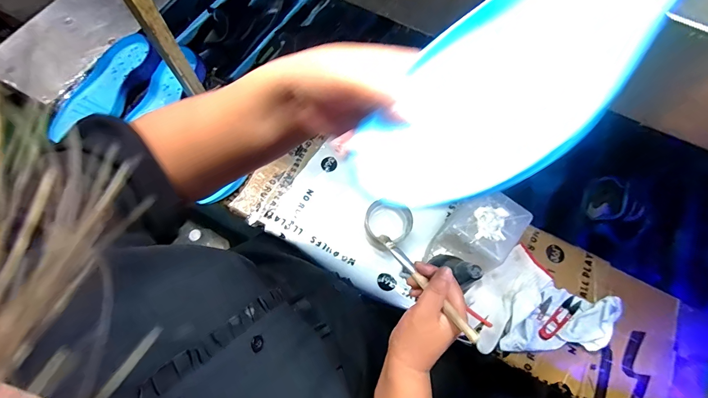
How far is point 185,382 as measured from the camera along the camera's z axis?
0.215 m

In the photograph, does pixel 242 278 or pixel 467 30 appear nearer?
pixel 467 30

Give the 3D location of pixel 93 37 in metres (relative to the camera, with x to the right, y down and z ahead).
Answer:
(-0.648, -0.401, 0.796)

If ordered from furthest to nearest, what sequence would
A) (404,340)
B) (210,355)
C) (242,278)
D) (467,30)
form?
1. (404,340)
2. (242,278)
3. (210,355)
4. (467,30)

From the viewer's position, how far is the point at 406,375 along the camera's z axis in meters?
0.338

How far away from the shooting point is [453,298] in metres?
0.342

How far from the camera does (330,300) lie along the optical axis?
0.410 metres

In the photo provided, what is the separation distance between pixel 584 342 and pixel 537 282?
0.110 meters

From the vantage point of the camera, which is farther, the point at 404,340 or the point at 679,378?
the point at 679,378

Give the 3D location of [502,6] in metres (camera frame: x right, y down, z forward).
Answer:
(0.090, -0.117, 0.195)

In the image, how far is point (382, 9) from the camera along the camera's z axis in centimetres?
34.6

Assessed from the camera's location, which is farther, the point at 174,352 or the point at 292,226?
the point at 292,226

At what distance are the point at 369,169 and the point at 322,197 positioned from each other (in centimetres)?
10.5

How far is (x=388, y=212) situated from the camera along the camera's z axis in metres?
0.560

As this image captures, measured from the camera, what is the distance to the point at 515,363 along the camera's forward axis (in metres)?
0.537

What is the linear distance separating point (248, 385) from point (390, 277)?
0.359 m

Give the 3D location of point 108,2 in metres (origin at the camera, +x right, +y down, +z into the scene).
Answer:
(-0.639, -0.511, 0.836)

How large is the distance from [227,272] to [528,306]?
48.6 centimetres

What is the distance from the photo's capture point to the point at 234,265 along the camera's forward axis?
1.013 ft

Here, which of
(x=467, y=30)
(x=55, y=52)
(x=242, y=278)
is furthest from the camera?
(x=55, y=52)

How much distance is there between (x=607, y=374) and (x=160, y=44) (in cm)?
89.5

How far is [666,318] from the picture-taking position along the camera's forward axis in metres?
0.578

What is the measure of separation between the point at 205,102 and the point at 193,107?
0.013 meters
